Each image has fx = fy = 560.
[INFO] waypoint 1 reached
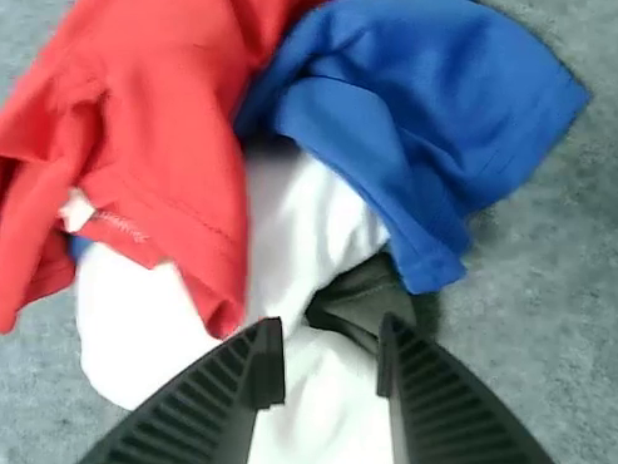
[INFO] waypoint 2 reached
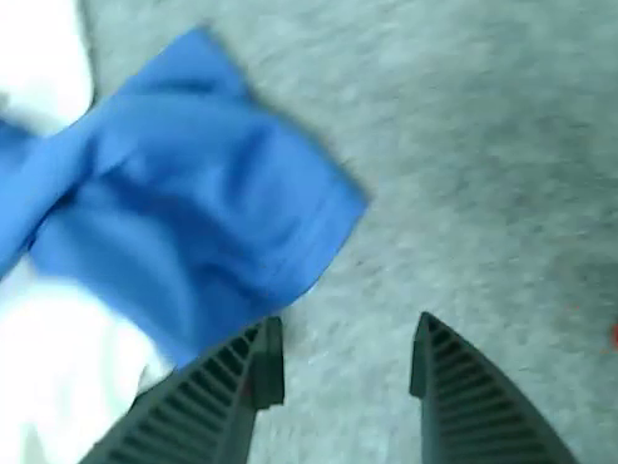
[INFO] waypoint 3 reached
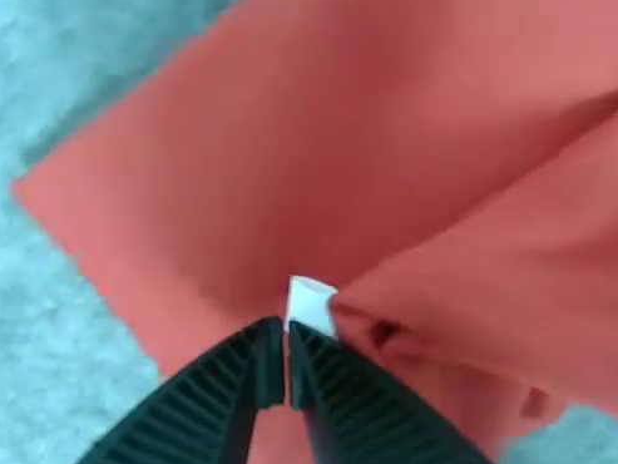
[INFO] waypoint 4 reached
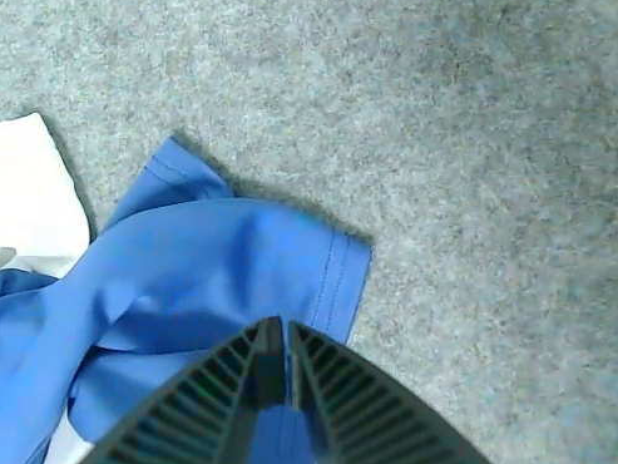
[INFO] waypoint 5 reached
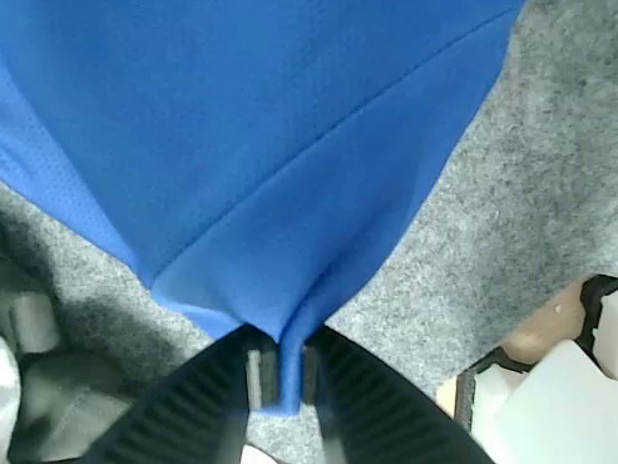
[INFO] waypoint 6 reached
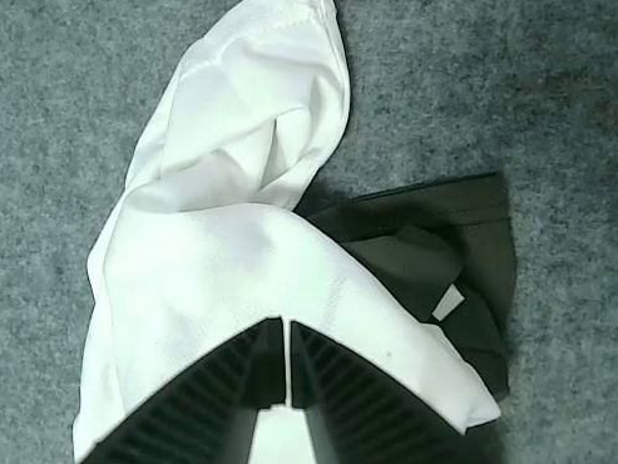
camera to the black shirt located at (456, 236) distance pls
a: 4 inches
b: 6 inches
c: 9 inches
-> c: 9 inches
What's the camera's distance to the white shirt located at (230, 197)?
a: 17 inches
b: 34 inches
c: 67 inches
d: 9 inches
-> d: 9 inches
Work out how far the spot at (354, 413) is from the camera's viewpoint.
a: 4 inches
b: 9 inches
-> a: 4 inches
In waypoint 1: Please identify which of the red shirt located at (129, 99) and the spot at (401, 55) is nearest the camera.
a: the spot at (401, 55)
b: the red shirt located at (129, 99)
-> b: the red shirt located at (129, 99)
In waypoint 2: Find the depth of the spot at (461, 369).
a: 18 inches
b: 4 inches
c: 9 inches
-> b: 4 inches
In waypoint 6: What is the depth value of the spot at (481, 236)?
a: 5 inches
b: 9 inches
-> b: 9 inches
